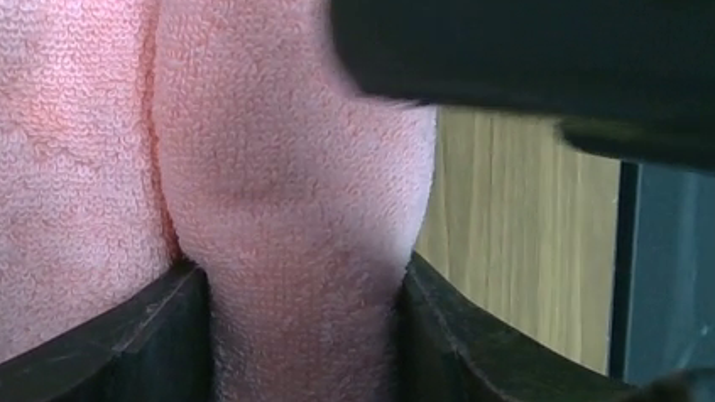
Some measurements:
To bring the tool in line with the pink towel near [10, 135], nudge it left.
